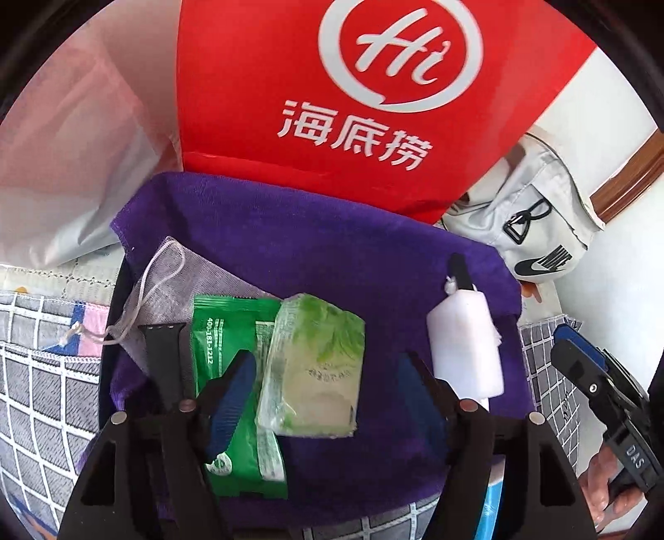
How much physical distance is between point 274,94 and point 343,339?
0.468 feet

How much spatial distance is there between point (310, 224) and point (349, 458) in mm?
166

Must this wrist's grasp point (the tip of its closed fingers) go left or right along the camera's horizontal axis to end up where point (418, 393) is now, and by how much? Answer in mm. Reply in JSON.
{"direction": "right", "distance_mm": 35}

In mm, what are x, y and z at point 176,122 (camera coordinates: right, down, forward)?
(-106, -116, 127)

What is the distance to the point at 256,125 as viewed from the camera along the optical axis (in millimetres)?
124

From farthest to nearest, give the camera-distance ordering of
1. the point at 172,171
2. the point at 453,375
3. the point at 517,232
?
the point at 517,232 → the point at 453,375 → the point at 172,171

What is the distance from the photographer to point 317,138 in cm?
13.5

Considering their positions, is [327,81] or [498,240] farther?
[498,240]

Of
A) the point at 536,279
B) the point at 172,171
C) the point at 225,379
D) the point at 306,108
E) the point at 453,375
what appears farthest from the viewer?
the point at 536,279

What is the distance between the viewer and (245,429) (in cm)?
12.0

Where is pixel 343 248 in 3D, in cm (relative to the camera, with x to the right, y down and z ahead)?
(1.3, -3.1, 19.8)

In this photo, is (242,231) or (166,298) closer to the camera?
(166,298)

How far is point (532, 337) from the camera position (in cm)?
27.0

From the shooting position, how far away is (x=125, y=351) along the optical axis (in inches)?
4.09

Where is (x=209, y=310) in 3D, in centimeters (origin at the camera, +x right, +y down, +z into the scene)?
(-6.9, 1.3, 13.7)

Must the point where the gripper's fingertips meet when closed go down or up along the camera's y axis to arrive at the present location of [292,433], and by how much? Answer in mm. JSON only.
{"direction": "down", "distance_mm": 36}

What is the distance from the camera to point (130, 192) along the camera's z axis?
4.97 inches

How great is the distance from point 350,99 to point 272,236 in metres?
0.11

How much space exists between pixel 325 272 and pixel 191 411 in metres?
0.14

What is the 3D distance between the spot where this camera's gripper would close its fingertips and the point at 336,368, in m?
0.01

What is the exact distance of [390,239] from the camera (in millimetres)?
205

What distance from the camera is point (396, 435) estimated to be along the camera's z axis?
0.512 ft

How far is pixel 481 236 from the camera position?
235 mm

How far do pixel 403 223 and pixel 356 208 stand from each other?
0.141 ft

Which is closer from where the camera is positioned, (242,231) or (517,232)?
(242,231)

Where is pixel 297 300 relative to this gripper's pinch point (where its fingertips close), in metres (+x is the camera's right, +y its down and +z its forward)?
(-0.016, -0.029, 0.003)
